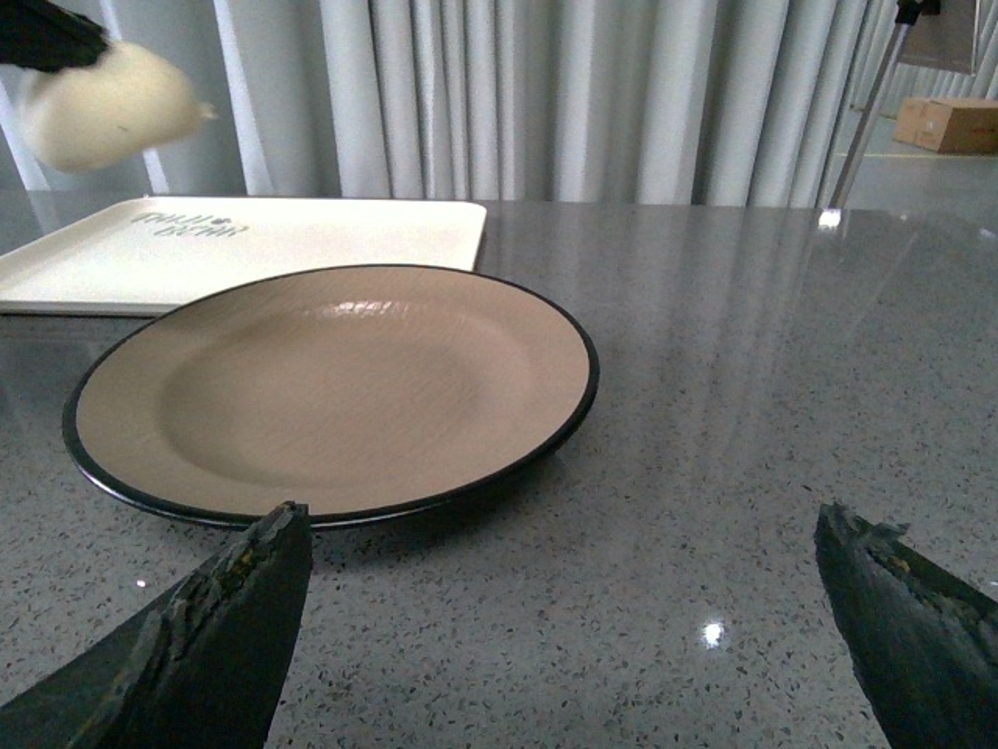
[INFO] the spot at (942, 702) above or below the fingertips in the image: Below.
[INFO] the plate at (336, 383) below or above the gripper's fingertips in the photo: Above.
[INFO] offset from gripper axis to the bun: Left by 17.7 centimetres, up by 4.0 centimetres.
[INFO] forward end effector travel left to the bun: 21.3 centimetres.
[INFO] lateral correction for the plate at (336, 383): Left.
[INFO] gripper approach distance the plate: 19.9 centimetres.
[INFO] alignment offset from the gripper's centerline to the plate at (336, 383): Left by 9.2 centimetres, down by 9.0 centimetres.
